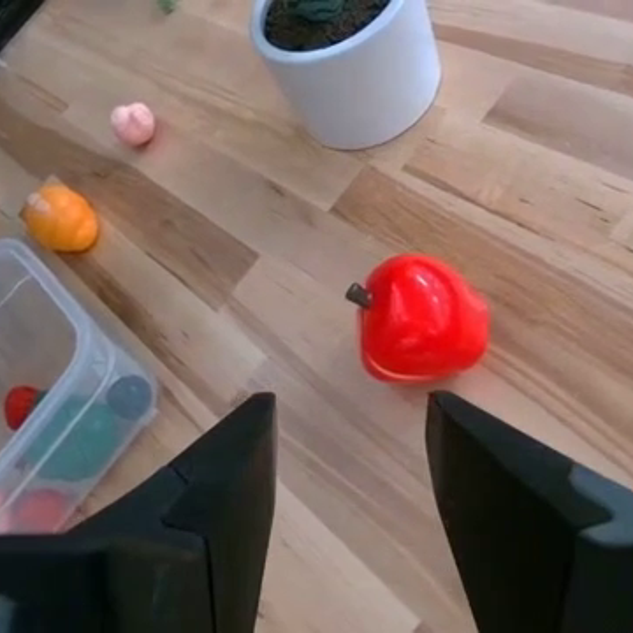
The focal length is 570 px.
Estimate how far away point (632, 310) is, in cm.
25.5
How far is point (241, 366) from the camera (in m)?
0.325
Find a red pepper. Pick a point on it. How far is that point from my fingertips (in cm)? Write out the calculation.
Where the fingertips would meet: at (358, 416), depth ≈ 10.9 cm
Red pepper: at (422, 317), depth ≈ 23.9 cm
Ahead = object depth - fingertip depth = 23.9 - 10.9 = 13.0 cm
Right of the fingertips ≈ 3.9 cm
Down from the fingertips ≈ -1.9 cm
Total distance = √(ahead² + right² + down²) = √(13.0² + 3.9² + (-1.9)²) = 13.7 cm
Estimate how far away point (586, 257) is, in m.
0.271
